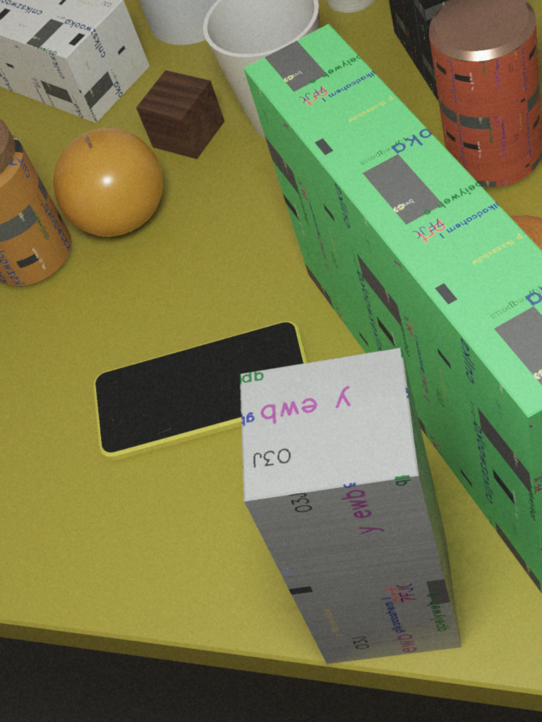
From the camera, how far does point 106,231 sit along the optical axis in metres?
0.84

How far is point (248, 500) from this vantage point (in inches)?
19.57

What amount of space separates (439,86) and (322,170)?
0.634 ft

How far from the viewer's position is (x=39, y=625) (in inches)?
27.68

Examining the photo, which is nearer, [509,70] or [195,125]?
[509,70]

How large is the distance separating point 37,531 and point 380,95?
1.117 feet

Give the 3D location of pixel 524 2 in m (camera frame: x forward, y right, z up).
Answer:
(0.737, 0.157, 0.223)

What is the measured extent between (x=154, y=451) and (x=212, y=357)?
74 mm

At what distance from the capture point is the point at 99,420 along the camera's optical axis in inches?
30.26

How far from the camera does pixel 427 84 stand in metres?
0.89

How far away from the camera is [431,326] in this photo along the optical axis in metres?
0.57

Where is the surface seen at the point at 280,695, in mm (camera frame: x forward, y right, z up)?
(1305, 10, -369)

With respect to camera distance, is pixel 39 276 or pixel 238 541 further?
pixel 39 276

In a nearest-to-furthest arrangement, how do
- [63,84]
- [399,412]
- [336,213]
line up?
[399,412], [336,213], [63,84]

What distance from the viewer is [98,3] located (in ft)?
3.03

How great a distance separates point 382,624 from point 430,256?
0.19m

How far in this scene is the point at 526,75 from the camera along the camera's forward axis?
2.439ft
